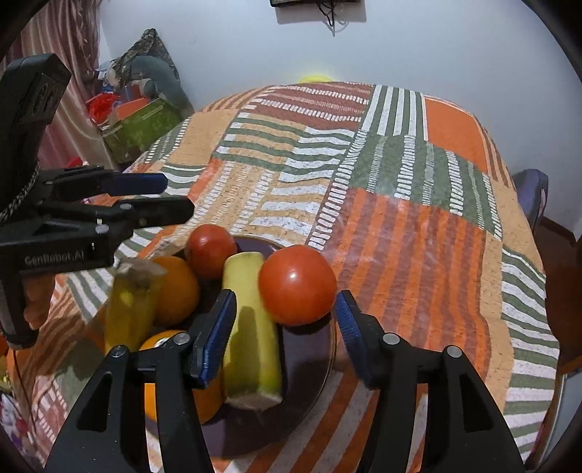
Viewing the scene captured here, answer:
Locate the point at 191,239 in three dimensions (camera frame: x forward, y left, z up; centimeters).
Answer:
(17.9, 7.8, 0.2)

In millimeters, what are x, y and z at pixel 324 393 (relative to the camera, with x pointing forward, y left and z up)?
(121, -26, -99)

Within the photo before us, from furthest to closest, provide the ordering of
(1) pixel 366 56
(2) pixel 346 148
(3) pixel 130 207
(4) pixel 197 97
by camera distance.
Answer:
1. (4) pixel 197 97
2. (1) pixel 366 56
3. (2) pixel 346 148
4. (3) pixel 130 207

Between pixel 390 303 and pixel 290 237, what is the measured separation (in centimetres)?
10.9

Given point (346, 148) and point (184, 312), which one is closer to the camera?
point (184, 312)

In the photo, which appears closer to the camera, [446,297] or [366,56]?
[446,297]

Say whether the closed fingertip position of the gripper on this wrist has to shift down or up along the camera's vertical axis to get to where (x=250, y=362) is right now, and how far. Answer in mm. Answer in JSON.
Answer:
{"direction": "down", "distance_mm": 34}

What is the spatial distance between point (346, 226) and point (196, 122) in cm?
35.3

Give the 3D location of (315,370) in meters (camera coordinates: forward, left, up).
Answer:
(0.121, -0.019, -0.079)

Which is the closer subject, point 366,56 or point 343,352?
point 343,352

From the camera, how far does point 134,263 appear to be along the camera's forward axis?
11.2cm

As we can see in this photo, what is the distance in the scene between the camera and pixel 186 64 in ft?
3.231

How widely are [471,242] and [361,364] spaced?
0.644 ft

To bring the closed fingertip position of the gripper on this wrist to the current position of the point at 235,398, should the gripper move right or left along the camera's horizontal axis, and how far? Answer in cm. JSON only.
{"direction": "left", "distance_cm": 2.8}

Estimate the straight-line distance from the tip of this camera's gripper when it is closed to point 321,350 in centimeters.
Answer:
3.9

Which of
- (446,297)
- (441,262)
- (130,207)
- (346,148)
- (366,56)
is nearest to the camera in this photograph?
(130,207)

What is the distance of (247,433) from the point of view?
0.104 metres

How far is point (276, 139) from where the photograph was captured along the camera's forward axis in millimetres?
307

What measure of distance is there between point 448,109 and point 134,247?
584mm

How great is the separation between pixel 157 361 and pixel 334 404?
11.2 cm

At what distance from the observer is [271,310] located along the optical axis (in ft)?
0.429

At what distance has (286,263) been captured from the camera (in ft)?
0.413

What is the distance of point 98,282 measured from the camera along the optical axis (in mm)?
228

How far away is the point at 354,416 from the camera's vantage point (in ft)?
0.348

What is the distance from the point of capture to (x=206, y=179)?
0.988ft

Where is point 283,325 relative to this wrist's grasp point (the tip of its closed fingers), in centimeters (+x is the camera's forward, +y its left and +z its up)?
(1.7, 0.2, -2.1)

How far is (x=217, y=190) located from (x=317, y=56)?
0.981 meters
